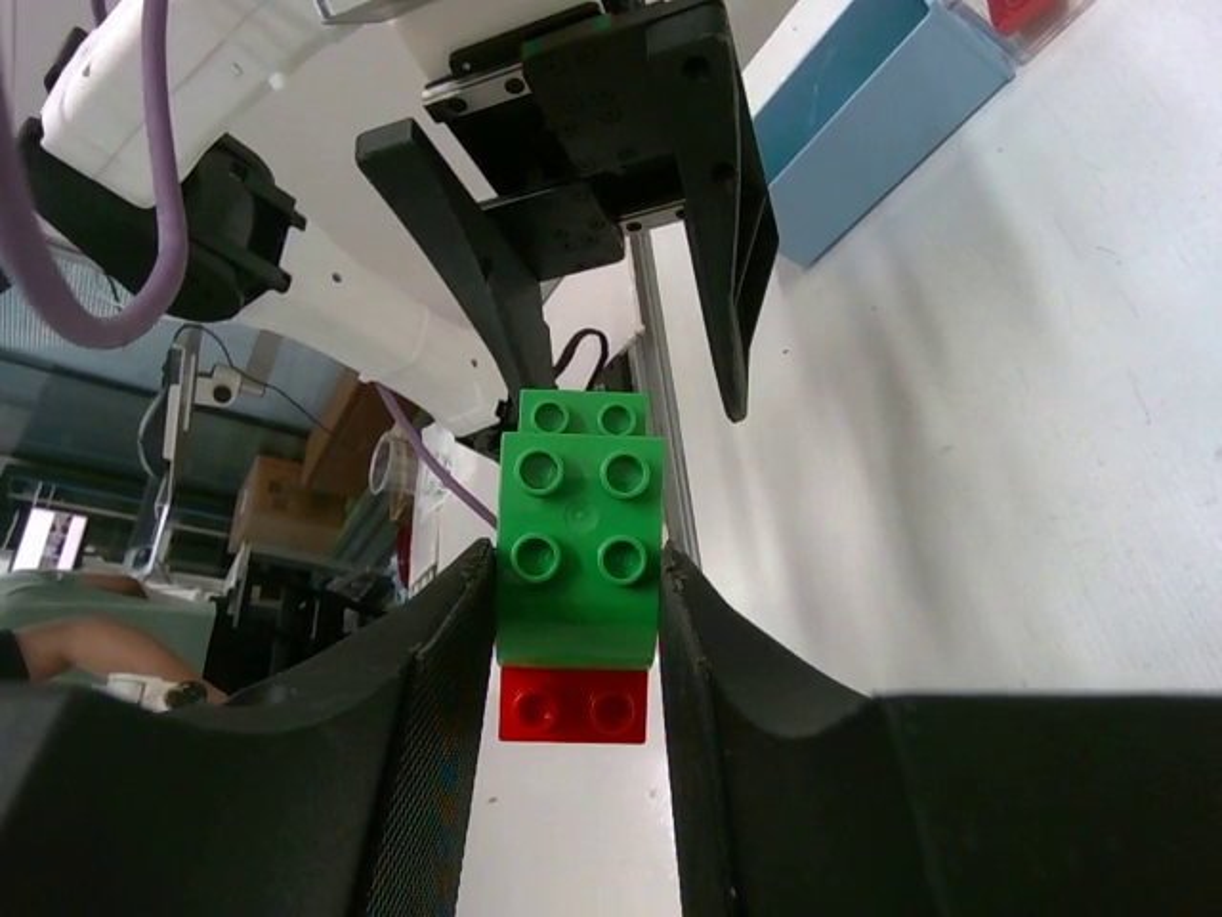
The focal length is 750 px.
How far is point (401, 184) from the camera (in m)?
0.237
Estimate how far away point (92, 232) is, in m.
0.366
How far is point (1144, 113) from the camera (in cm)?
35.0
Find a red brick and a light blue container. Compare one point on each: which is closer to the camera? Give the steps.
Red brick: pixel (573, 703), depth ≈ 15.8 cm
Light blue container: pixel (879, 115), depth ≈ 43.1 cm
Depths: 15.8 < 43.1
Closer to the camera: red brick
